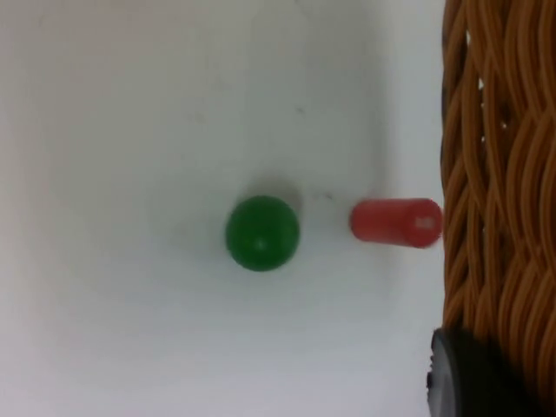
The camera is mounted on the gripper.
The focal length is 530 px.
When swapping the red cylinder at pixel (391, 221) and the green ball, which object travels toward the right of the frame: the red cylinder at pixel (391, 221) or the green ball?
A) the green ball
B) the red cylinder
A

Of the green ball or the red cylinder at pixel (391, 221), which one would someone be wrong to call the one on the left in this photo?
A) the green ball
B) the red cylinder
B

